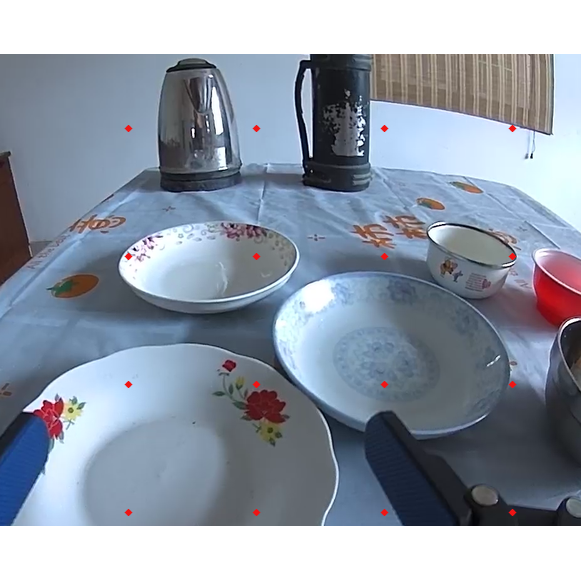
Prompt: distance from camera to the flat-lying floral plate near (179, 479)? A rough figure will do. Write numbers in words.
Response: Eighteen centimetres.

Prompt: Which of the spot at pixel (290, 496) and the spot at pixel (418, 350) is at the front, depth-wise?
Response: The spot at pixel (290, 496).

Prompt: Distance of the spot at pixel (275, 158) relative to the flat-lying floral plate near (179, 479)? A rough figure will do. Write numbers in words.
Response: One hundred ninety centimetres.

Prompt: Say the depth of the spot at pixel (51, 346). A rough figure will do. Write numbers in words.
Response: Twenty-seven centimetres.

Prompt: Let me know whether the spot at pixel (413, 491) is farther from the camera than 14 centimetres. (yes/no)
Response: No.

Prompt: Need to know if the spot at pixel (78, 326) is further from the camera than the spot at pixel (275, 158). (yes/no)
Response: No.

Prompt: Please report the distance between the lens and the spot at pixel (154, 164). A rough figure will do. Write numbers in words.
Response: One hundred ninety-four centimetres.

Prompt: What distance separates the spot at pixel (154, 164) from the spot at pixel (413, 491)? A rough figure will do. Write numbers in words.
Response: Two hundred fourteen centimetres.

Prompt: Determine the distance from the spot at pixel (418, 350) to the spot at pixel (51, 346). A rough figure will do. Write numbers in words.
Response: Thirty centimetres.

